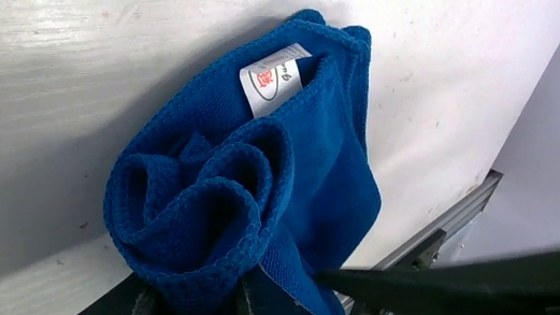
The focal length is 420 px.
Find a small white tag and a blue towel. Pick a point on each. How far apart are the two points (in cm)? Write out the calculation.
Small white tag: at (271, 81), depth ~ 15.0 cm
Blue towel: at (218, 191), depth ~ 11.5 cm
Difference across the image ~ 4.2 cm
Depth difference = 15.0 - 11.5 = 3.5 cm
Distance = sqrt(difference across the image**2 + depth difference**2) = sqrt(4.2**2 + 3.5**2) = 5.5 cm
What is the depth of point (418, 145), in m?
0.34
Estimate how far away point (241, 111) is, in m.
0.15
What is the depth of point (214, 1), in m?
0.14
